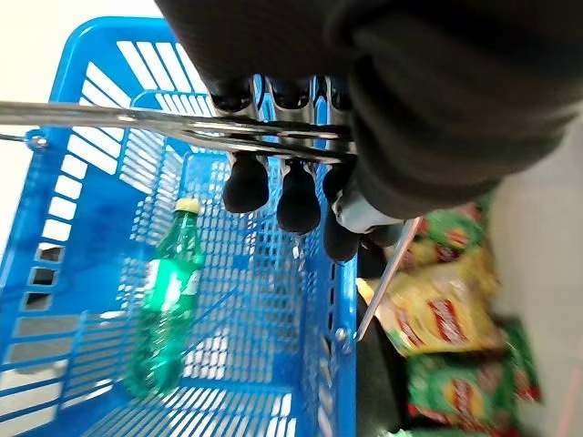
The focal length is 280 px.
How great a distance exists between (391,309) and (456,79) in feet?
1.806

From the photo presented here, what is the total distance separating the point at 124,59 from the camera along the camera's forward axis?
11.46 inches

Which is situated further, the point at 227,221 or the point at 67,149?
the point at 227,221

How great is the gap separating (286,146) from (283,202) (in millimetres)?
26

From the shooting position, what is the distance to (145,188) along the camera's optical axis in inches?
14.36

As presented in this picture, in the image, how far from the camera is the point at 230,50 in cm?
7.0

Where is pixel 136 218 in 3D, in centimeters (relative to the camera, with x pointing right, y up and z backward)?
(-19.8, 2.1, -35.1)

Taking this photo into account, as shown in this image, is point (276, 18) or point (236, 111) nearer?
point (276, 18)

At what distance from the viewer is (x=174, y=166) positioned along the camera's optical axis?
0.412m

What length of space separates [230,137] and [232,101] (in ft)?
0.061

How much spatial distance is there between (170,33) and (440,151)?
1.004 ft

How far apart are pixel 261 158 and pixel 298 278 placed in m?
0.291

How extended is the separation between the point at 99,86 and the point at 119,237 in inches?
6.27

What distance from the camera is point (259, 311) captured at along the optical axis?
0.393m

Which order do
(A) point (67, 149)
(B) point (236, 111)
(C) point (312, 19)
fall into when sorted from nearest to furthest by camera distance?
(C) point (312, 19)
(B) point (236, 111)
(A) point (67, 149)

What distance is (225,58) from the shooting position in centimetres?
7.3

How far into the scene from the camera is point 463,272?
52.0cm

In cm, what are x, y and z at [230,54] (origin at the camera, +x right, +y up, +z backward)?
(-1.7, 4.5, -7.1)

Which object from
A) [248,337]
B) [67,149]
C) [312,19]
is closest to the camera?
[312,19]

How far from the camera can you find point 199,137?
114 mm

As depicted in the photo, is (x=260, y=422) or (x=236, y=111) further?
(x=260, y=422)

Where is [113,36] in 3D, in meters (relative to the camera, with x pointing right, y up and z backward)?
(-0.178, 0.191, -0.275)

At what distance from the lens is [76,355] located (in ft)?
0.955
